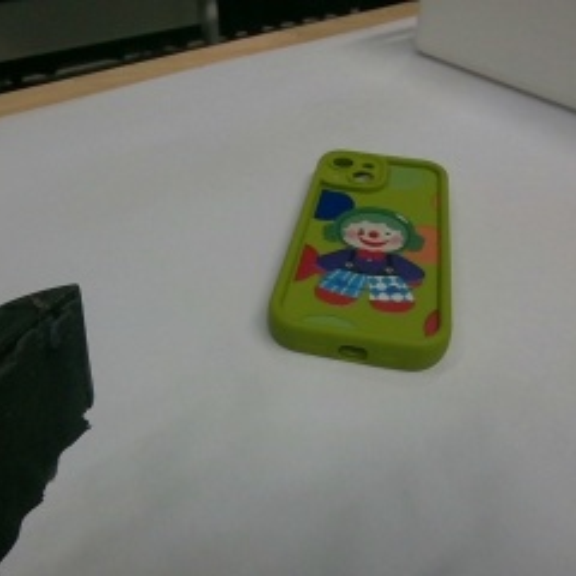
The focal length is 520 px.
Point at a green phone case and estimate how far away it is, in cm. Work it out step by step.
Position in the image: (358, 306)
Opposite edges: (290, 248), (446, 269)
Apparent size = sqrt((446 - 290)**2 + (269 - 248)**2) = 157 px
Actual size ~ 7.2 cm
Depth = focal length * actual size / apparent size = 520 * 7.2 / 157 = 23.8 cm
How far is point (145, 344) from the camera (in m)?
0.216
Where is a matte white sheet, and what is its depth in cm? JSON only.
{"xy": [267, 462], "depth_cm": 17.8}
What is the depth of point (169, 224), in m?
0.278
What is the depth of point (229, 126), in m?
0.367
